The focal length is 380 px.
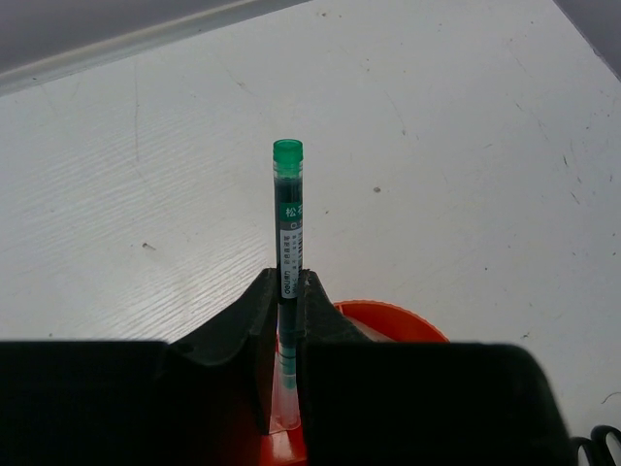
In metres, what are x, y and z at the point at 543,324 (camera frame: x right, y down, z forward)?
(0.225, 0.082, 0.352)

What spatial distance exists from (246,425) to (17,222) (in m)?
0.30

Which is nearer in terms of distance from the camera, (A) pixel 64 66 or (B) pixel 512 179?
(A) pixel 64 66

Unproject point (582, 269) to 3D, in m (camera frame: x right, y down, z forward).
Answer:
(0.282, 0.033, 0.380)

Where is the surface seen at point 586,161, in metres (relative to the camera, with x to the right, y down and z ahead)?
(0.319, -0.084, 0.424)

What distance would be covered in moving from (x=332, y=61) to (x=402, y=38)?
9.4 cm

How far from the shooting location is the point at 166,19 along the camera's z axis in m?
0.37

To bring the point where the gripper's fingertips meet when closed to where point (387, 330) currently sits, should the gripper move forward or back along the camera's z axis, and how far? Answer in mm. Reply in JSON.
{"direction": "forward", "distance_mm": 113}

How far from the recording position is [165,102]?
334 mm

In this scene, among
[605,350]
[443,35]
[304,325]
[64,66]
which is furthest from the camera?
[443,35]

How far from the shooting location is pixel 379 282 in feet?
1.08

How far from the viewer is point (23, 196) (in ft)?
0.94

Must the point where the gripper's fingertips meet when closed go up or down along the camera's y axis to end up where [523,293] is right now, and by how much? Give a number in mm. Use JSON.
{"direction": "down", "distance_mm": 37}

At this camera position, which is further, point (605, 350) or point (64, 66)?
point (605, 350)

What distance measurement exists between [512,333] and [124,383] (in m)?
0.38

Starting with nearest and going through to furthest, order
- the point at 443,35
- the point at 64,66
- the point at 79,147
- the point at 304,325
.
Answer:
the point at 304,325 < the point at 79,147 < the point at 64,66 < the point at 443,35

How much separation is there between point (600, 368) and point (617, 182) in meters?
0.21

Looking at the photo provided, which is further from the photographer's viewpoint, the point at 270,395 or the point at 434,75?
the point at 434,75

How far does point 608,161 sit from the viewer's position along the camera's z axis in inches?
16.96

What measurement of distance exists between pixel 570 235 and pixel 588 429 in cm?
18.2

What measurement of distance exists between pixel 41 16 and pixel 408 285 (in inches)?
15.03

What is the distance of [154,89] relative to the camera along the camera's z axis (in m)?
0.34

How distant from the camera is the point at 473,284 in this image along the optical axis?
34.8 cm

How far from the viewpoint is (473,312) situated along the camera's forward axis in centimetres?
34.0

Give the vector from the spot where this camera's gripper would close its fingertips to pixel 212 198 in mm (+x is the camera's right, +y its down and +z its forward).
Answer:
(-70, -49, 169)

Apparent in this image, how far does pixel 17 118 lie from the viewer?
30.3 centimetres

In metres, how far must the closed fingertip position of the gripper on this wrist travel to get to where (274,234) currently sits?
0.17
